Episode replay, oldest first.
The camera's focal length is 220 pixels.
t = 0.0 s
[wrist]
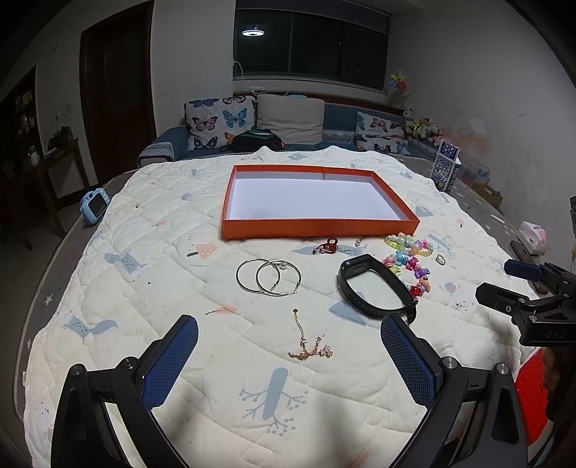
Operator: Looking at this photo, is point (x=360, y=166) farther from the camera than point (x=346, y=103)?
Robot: No
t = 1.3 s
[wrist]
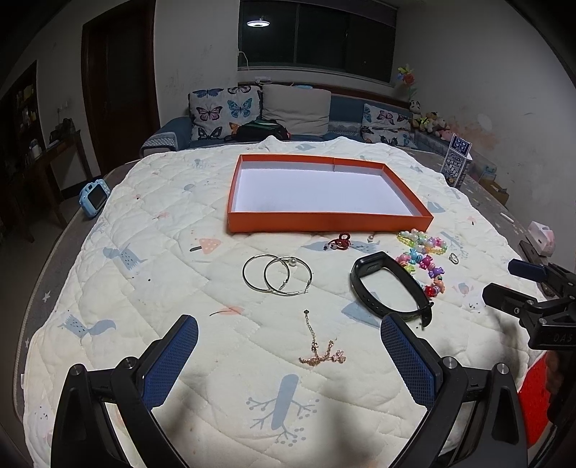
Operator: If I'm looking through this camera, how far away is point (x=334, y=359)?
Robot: Roughly 0.167 meters
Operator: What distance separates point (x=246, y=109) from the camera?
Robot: Roughly 1.546 meters
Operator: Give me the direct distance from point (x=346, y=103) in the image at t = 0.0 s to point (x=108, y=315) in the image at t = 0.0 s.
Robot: Roughly 2.626 meters
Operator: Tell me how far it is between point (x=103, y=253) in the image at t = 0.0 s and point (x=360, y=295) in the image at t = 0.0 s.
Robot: Roughly 0.368 meters
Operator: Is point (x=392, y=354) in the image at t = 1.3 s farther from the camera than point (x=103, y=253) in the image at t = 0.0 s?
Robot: No
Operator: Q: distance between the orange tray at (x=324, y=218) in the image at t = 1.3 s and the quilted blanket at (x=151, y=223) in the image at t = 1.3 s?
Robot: Roughly 0.248 meters
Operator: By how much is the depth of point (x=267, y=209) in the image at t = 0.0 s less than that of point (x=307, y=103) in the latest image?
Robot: 1.256 meters
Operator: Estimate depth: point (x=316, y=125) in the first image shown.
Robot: Roughly 1.776 meters
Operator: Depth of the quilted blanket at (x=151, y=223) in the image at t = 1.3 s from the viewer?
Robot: Roughly 0.283 meters
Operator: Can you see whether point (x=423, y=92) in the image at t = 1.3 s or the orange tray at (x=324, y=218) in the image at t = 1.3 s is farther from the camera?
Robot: Point (x=423, y=92) in the image at t = 1.3 s
